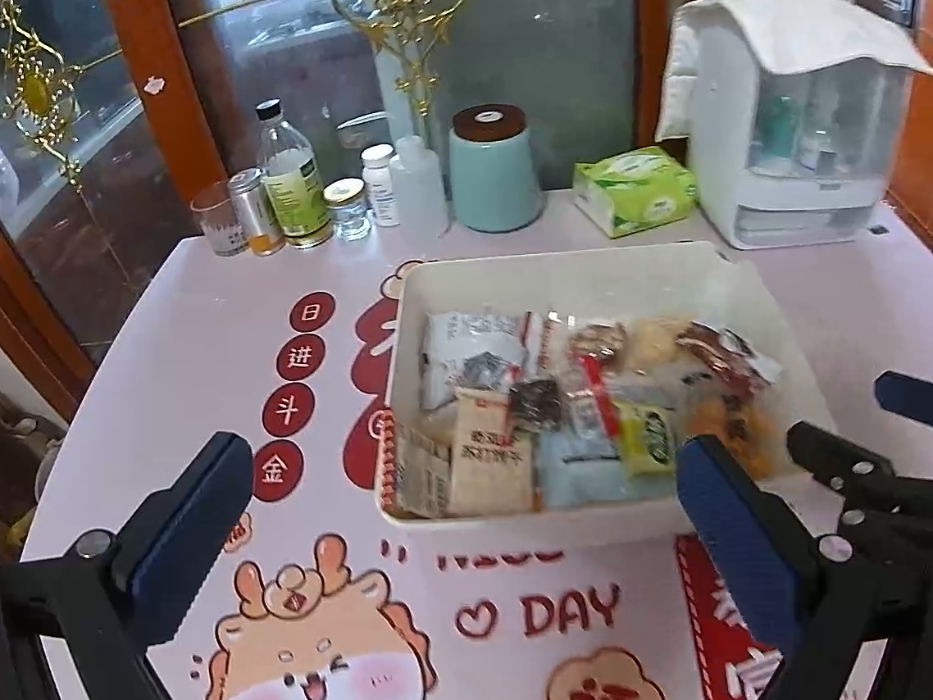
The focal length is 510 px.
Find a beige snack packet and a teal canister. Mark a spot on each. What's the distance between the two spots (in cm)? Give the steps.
Beige snack packet: at (492, 481), depth ≈ 33.9 cm
Teal canister: at (492, 166), depth ≈ 56.3 cm
Difference in the image plane ≈ 27.9 cm
Depth difference = 56.3 − 33.9 = 22.4 cm
Total distance = √(difference in the image plane² + depth difference²) = √(27.9² + 22.4²) = 35.8 cm
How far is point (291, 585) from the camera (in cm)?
32.8
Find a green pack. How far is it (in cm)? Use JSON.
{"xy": [628, 192], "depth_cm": 55.4}
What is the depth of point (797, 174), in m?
0.45
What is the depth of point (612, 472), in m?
0.33
